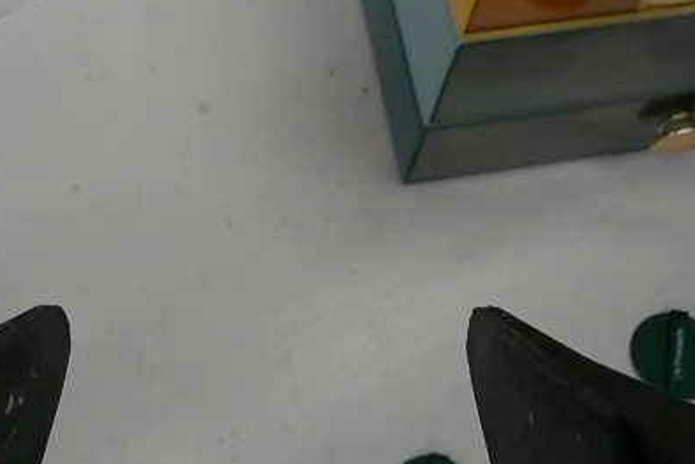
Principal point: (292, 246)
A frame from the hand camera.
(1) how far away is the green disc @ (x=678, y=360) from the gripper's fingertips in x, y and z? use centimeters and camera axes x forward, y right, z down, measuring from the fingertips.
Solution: (24.7, 23.0, 5.1)
